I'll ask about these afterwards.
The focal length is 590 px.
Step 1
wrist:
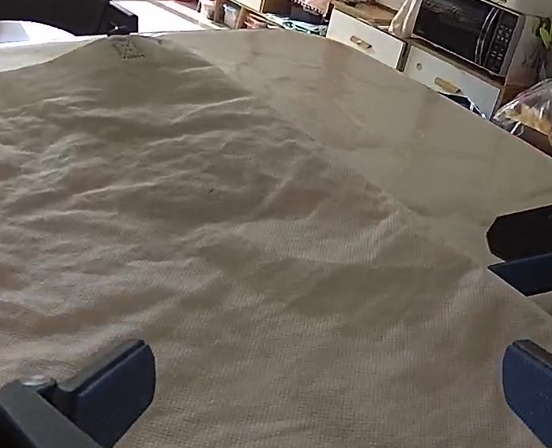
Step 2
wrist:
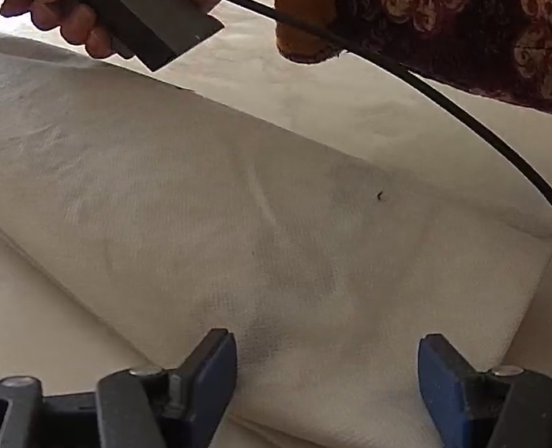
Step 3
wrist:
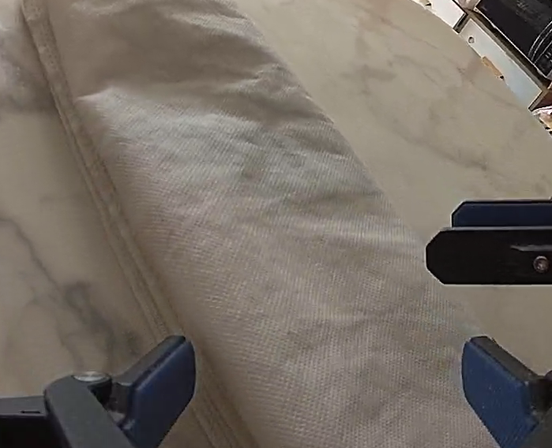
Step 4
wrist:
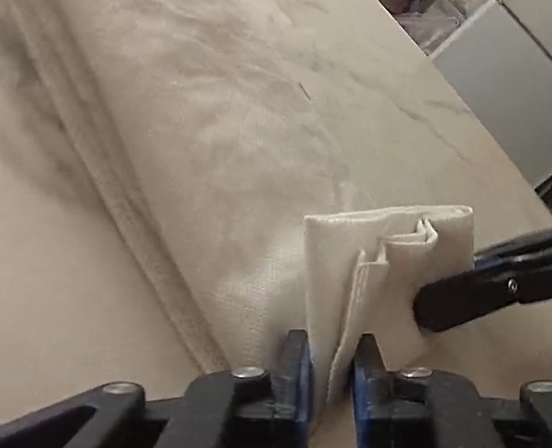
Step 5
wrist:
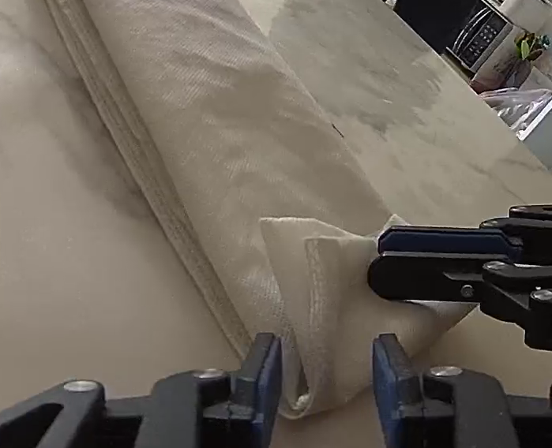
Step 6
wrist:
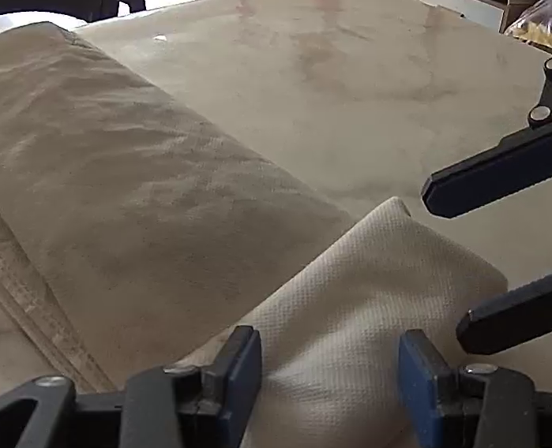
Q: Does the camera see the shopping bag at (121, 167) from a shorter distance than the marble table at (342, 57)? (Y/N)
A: Y
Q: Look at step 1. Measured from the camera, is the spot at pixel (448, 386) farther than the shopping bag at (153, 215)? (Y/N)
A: N
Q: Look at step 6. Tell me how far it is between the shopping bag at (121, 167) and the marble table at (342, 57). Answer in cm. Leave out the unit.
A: 24.3
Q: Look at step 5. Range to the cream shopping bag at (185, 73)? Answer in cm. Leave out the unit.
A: 23.6
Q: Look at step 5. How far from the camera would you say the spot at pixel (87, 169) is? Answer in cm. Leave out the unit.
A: 20.6
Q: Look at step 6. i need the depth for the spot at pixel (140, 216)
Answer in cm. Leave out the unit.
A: 20.1
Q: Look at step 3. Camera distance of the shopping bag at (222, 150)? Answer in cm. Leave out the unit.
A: 21.7
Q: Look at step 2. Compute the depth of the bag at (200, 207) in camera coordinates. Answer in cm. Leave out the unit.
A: 20.5
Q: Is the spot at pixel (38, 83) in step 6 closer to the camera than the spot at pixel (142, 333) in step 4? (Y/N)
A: N
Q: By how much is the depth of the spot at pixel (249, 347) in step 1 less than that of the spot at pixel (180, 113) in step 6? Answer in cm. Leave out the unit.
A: 5.2
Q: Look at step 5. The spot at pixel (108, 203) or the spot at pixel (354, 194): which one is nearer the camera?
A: spot at pixel (108, 203)
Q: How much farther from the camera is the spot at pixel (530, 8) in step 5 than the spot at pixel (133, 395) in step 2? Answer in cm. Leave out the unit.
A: 192.4
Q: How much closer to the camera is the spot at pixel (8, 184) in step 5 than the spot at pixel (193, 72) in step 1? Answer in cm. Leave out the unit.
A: 17.7
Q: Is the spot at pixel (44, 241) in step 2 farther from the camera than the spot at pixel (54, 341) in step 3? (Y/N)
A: Y
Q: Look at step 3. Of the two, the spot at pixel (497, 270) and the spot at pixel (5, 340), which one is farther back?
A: spot at pixel (497, 270)
